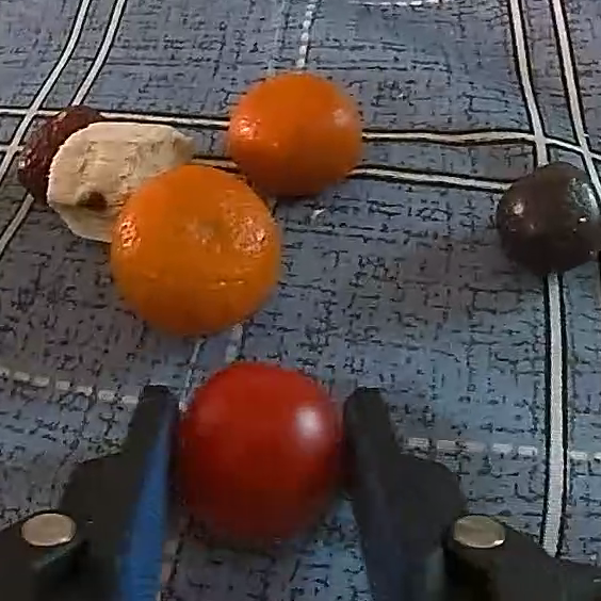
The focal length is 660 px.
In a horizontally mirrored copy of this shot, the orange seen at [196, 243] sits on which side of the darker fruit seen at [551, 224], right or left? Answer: right
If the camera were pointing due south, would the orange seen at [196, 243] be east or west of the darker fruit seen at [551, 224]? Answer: east
